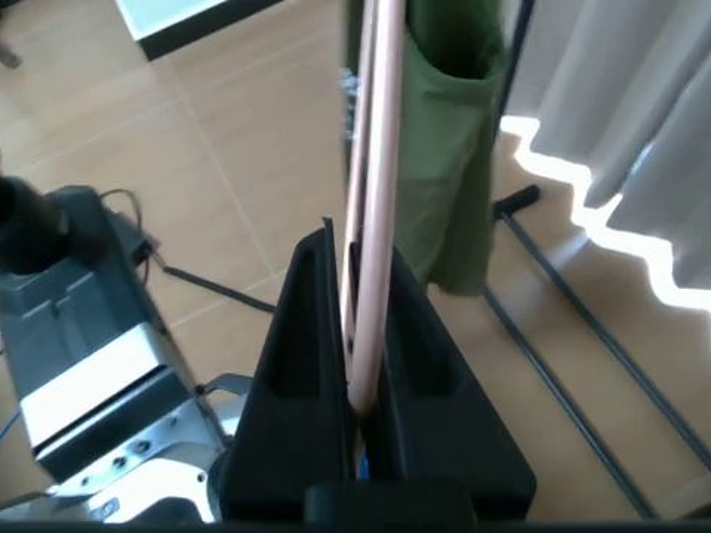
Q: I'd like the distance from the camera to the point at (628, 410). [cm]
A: 99.1 cm.
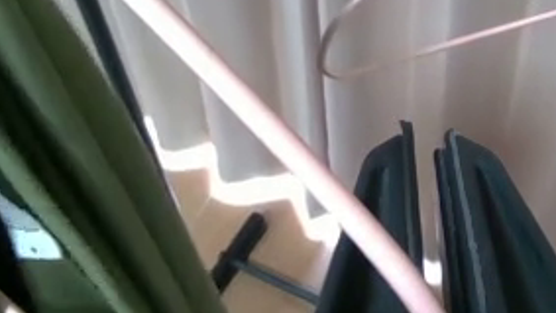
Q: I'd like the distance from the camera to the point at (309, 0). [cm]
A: 86.5 cm.
